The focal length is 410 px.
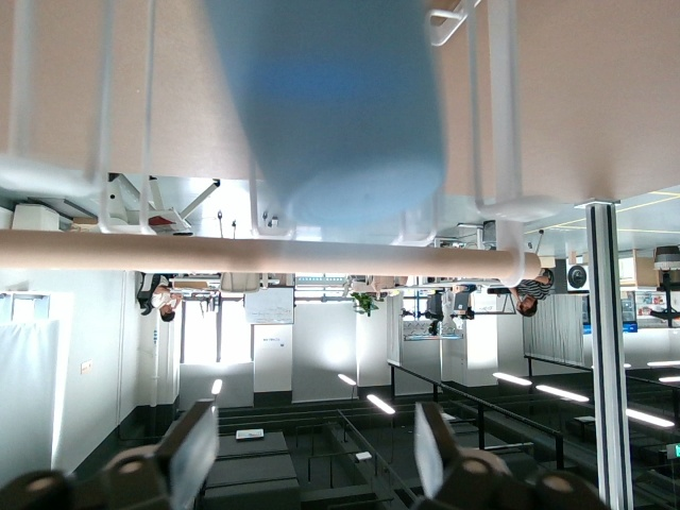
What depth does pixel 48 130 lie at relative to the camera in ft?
1.42

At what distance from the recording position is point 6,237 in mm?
135

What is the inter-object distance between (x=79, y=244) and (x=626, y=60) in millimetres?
390

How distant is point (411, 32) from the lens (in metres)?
0.11

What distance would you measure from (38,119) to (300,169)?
42.3cm

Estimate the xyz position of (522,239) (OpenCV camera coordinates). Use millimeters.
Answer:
(80, -9, 183)

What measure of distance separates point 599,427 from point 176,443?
908 mm

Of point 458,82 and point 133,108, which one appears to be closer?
point 458,82

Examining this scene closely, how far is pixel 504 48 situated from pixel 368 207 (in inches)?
4.72

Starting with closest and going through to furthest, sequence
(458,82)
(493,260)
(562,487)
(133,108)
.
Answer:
(562,487) → (493,260) → (458,82) → (133,108)

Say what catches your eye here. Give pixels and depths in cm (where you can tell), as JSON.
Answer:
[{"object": "white wire rack", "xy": [148, 107]}, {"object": "light-blue cup", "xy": [329, 107], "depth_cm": 11.2}, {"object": "wooden dowel", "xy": [255, 252], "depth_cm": 15.7}]

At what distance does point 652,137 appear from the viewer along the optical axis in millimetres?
479

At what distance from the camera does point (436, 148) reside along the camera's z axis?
12.1cm

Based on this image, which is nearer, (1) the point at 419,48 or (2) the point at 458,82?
(1) the point at 419,48

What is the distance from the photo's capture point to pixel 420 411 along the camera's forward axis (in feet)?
0.48

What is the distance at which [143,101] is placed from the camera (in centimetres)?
37.4

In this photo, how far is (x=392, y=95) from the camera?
0.368ft

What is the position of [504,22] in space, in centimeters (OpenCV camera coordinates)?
(7.6, -11.1, 19.2)
